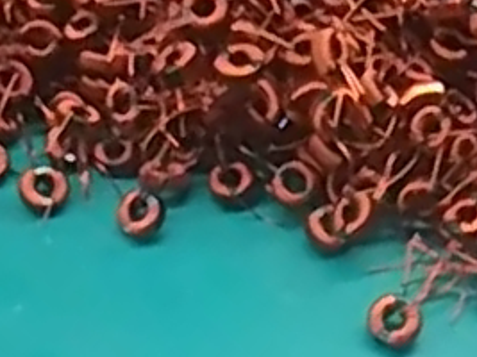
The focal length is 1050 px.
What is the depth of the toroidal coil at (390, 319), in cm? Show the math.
Endpoints: (394, 293), (394, 352)
True span ≈ 3.0 cm
Apparent span = 352 − 293 = 59 px
Depth = focal length × true span / apparent span = 1050 × 3.0 / 59 = 53.4 cm
